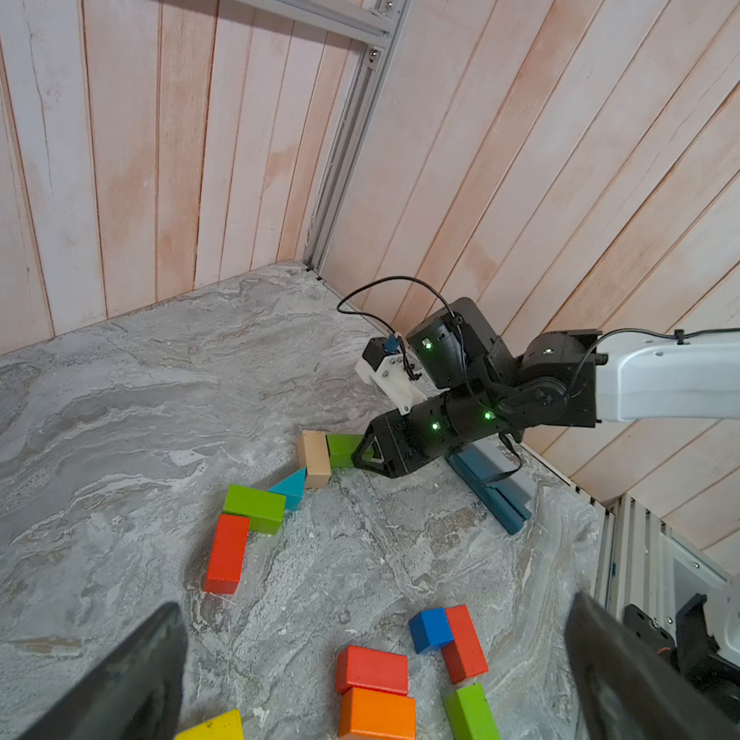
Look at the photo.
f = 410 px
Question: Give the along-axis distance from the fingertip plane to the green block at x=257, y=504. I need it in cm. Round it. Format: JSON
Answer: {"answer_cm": 26}

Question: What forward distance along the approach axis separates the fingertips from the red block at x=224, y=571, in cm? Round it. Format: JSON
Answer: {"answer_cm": 20}

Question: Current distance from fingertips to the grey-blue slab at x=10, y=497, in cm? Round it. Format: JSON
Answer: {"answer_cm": 43}

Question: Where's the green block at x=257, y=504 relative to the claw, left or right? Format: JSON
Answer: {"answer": "left"}

